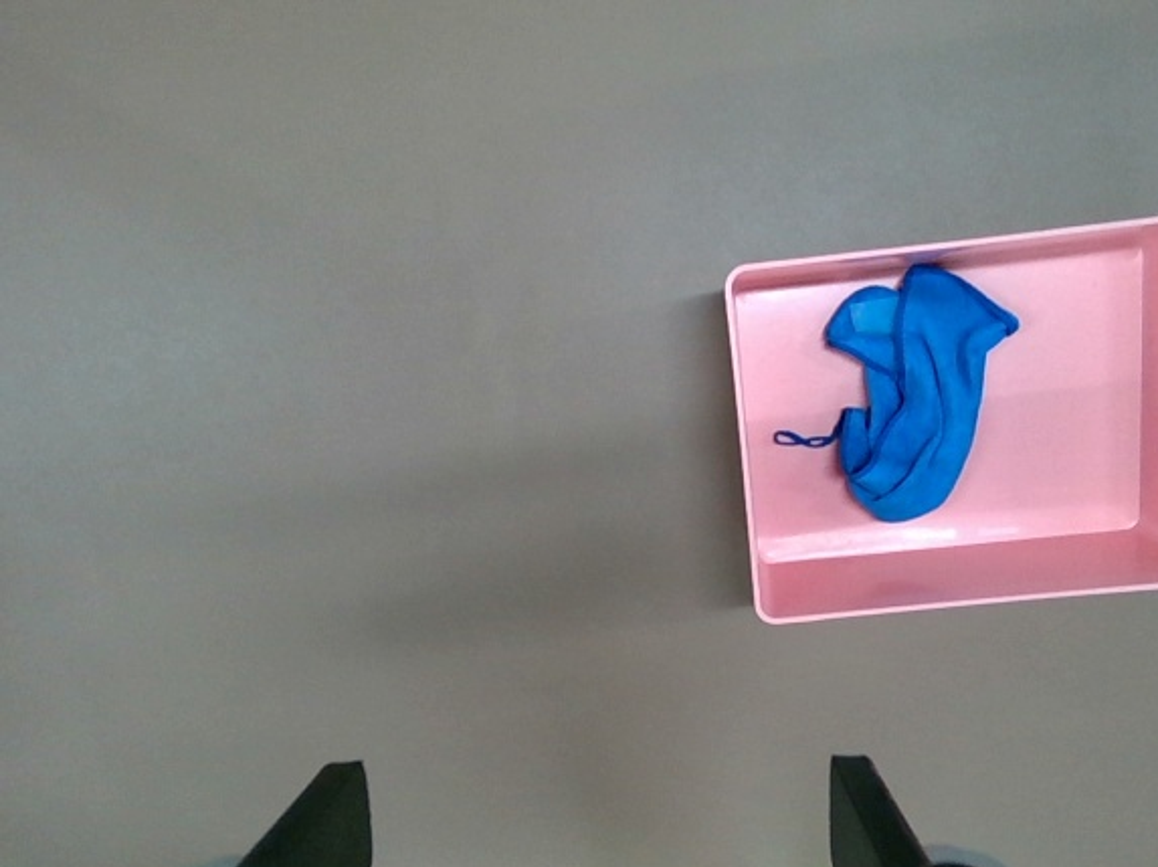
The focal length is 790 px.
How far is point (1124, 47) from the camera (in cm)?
53.3
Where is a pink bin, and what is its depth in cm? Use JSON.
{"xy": [1098, 486], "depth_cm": 60.3}
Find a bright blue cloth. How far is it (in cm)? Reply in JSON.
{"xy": [922, 338], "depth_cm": 56.8}
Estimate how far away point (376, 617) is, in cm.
66.3
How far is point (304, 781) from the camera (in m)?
0.70
